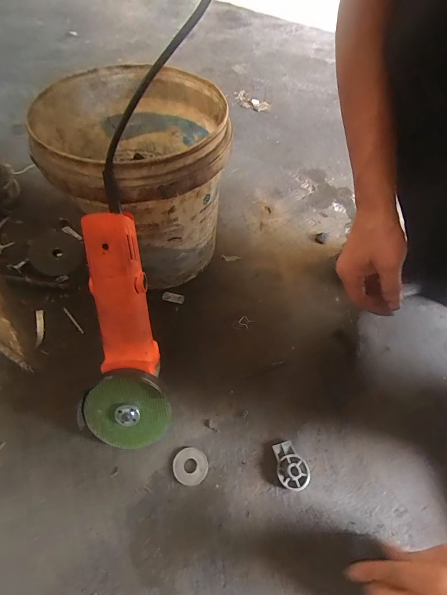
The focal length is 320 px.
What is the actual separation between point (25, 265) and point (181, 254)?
0.289 metres

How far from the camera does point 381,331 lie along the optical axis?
0.525 m

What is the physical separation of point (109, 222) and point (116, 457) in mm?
292

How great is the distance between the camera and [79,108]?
0.472m

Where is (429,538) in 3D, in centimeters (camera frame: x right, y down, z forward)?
(23.8, 27.8, 36.6)

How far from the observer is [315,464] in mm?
407

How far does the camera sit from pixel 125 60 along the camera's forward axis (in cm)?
109.9

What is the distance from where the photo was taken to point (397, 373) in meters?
0.483

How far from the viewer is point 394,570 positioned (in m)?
0.310

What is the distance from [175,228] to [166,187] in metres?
0.083

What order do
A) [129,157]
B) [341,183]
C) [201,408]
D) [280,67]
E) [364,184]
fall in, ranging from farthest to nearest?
[280,67] → [341,183] → [129,157] → [201,408] → [364,184]

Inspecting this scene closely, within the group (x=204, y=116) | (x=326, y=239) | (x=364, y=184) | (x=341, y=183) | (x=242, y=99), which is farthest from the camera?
(x=242, y=99)

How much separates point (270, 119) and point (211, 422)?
84.4cm

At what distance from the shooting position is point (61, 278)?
55.8 centimetres

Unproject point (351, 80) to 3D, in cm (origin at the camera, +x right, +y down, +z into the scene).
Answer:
(13.9, -23.7, 34.7)

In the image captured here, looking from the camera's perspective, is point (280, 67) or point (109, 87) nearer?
point (109, 87)

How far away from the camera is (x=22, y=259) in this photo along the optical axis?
1.859ft

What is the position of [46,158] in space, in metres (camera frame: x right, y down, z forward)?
(-0.206, -0.162, 0.369)

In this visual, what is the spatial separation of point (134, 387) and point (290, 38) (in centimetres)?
148.6

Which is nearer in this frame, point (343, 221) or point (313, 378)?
point (313, 378)

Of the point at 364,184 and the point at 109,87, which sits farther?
the point at 109,87

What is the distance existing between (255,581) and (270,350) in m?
0.277

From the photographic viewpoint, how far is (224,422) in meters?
0.434
